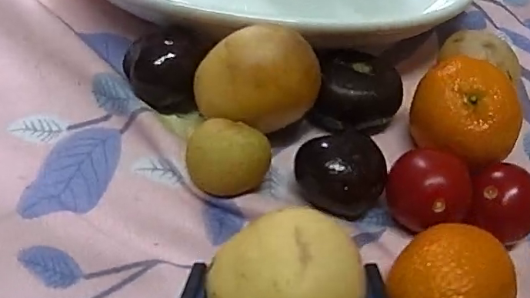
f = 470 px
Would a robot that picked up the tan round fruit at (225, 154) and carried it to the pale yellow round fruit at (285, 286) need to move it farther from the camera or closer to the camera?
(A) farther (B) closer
(B) closer

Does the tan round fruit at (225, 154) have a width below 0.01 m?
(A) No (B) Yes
(A) No

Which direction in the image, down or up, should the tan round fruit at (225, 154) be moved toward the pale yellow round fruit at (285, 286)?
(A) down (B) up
(A) down

